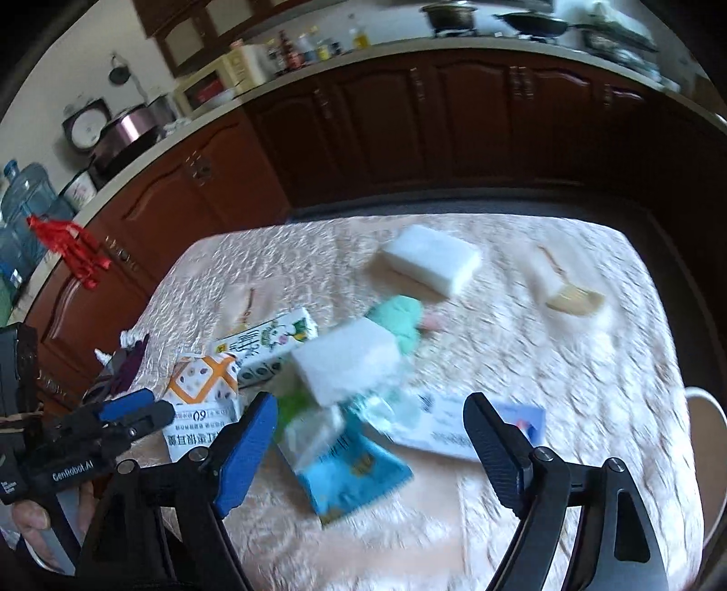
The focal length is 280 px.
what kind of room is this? It's a kitchen.
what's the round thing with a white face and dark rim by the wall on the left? Looks like a dial scale or clock
how far between the point at x=420, y=175 and the point at x=186, y=217
In millimeters, please. Roughly is fine. 1008 millimeters
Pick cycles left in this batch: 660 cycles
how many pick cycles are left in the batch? 660 cycles
What's the depth to the blue packet at pixel x=355, y=468? In millimeters, please. Roughly is fine. 175 millimeters
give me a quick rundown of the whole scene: A two-jaw gripper is reaching over a table with a patterned cover, where small boxes and packets are piled near the middle. Behind it, a kitchen counter with dark wooden cabinets curves around, holding pots, bottles and other kitchen items.
I want to know how far the blue-and-white flat box at pixel x=439, y=424 is from the camera. In millimeters, please. Roughly is fine. 187 millimeters
